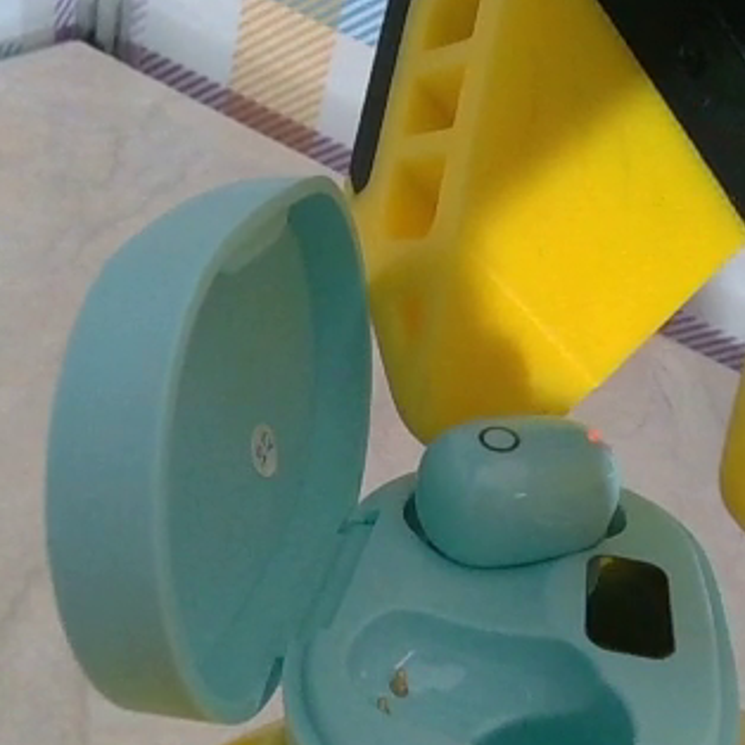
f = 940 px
Query: To find the lid in the image after spotting the earbud located at x=513, y=489, should I look right or left?
Result: Left
Query: If a scanner bar swept this photo starting at its right side, which would it pass over later, the earbud located at x=513, y=489 or the lid?
Result: The lid
Query: For a narrow frame that holds only half the photo, left or right, which half should go in so the part of the teal charging case located at x=513, y=734 is excluded?
Result: Left
